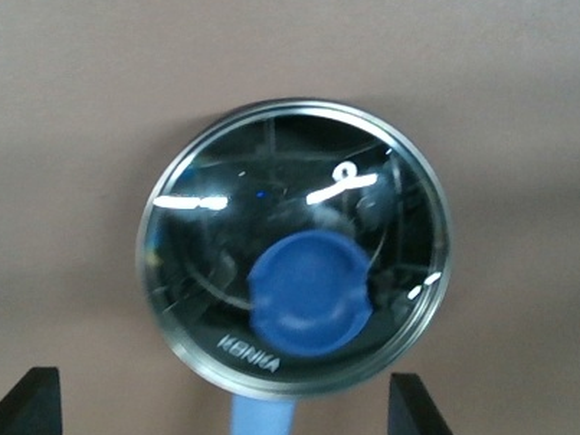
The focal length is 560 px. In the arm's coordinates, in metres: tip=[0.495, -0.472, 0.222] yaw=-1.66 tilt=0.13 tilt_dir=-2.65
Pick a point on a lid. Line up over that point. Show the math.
Lid: pixel (228, 259)
Going straight down, the gripper lands at: (222, 253)
Error right in the image ≈ 0.003 m
Error up in the image ≈ -0.004 m
Image right, in the arm's axes = (cos(yaw), sin(yaw)) = (cos(-1.66), sin(-1.66)) = (-0.089, -0.996)
Image up, in the arm's axes = (-sin(yaw), cos(yaw)) = (0.996, -0.089)
Move = error right * image right + error up * image up = 0.003 * (-0.089, -0.996) + (-0.004) * (0.996, -0.089) = (-0.004, -0.003) m
New position = tip + move = (0.495, -0.472) + (-0.004, -0.003) = (0.491, -0.475) m
Length of the move = sqrt((-0.004)^2 + (-0.003)^2) = 0.005 m
Lined up to begin with (within 0.02 m)? 0.005 < 0.02, so yes
